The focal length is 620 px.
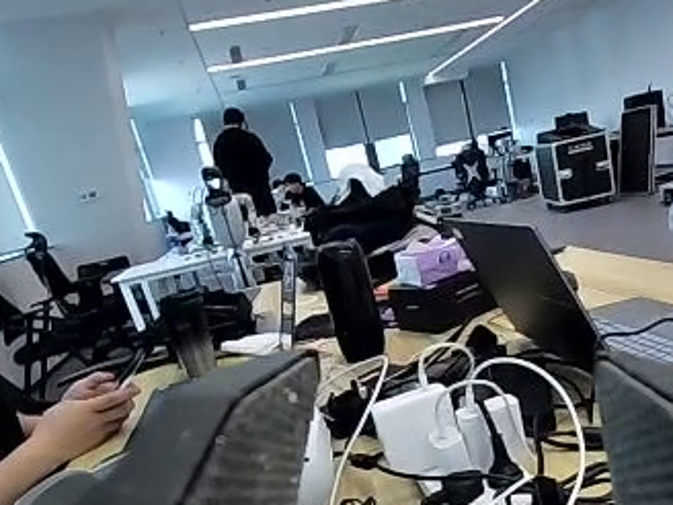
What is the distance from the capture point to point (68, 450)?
974 millimetres

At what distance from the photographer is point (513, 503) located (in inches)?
18.33

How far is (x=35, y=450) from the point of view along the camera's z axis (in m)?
0.95

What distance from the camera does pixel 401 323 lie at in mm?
1267

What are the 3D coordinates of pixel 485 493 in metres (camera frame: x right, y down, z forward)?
(0.127, 0.210, 0.508)

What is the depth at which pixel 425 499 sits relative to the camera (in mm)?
532

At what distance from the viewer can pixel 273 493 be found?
0.08m

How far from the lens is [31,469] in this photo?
93.0 cm

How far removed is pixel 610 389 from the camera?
83 mm

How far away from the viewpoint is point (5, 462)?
92.3 cm

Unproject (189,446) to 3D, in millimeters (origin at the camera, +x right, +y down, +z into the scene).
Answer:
(-16, 21, 69)

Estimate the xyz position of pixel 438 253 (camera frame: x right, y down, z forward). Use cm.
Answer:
(20.1, 0.0, 123.6)
